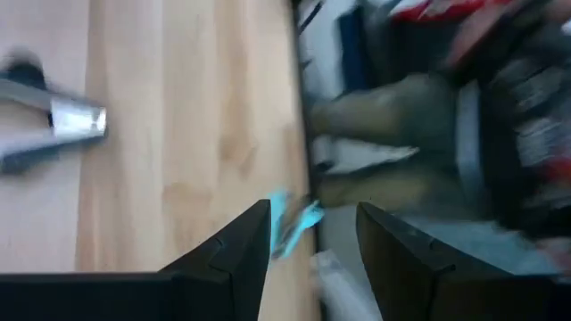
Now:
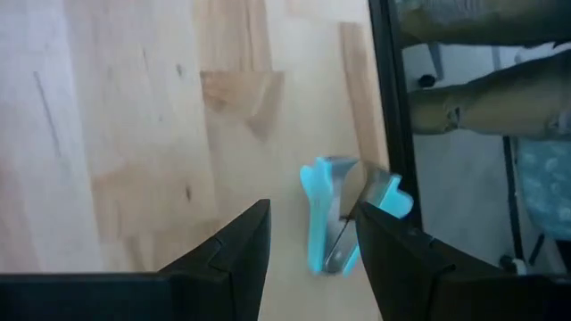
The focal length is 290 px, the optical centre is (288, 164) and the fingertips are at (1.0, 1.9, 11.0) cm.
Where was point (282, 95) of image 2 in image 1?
[255, 159]
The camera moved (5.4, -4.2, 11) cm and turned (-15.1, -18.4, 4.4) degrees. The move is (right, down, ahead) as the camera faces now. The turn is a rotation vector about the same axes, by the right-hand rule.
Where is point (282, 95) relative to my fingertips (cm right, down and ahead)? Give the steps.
Same point in image 1: (255, 159)
Lens distortion: small
Without the rotation = (255, 159) rotated by (15.1, 18.4, -4.4) degrees = (347, 78)
Disparity in x = 347 - 282 = 65 px
Pixels from centre = 347 - 288 = 59 px
Depth = (focal length * move right - pixels from centre * move ahead) / disparity = (290 * 5.4 - 59 * 11) / 65 = (1566 - 649) / 65 = 917 / 65 = 14.1 cm
Right of the camera = (x - centre x) * depth / focal length = (282 - 288) * 14.1 / 290 = -0.3 cm
Down from the camera = (y - centre y) * depth / focal length = (95 - 164) * 14.1 / 290 = -3.4 cm
Offset = (right, down, depth) - fingertips = (-0.3, -3.4, 14.1) - (1.0, 1.9, 11.0) = (-1.3, -5.3, 3.1) cm
Would the fingertips close on that exact spot? no
